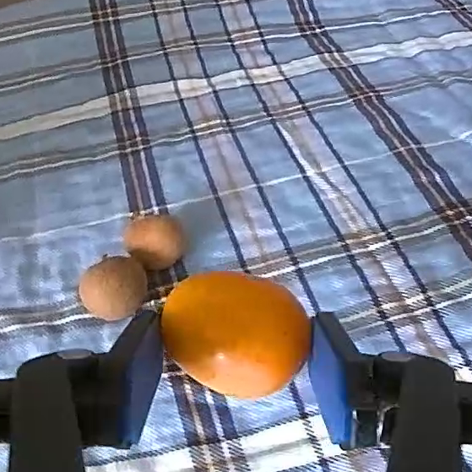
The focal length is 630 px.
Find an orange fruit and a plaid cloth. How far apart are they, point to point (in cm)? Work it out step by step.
Orange fruit: pixel (240, 333), depth ≈ 13.7 cm
Plaid cloth: pixel (353, 127), depth ≈ 31.6 cm
Difference in the image plane ≈ 8.4 cm
Depth difference = 31.6 - 13.7 = 17.9 cm
Total distance = √(difference in the image plane² + depth difference²) = √(8.4² + 17.9²) = 19.8 cm
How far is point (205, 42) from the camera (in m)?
0.39
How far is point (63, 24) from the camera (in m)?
0.39
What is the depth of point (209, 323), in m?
0.14
